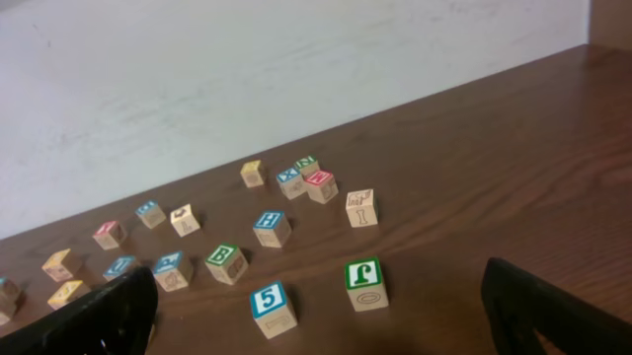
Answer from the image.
> tcp to the arrow block @ 185,223 along the approach axis, how far
[cm]
Approximately 30.9 centimetres
> tcp to the green block @ 362,271 along the approach axis, how far
[cm]
Approximately 14.2 centimetres
> Should the end effector go left or right so it's aligned with the green block @ 362,271?
Right
> Where is the arrow block @ 185,223 left-right relative to the gripper fingers, and how far in cm?
Left by 18.2 centimetres
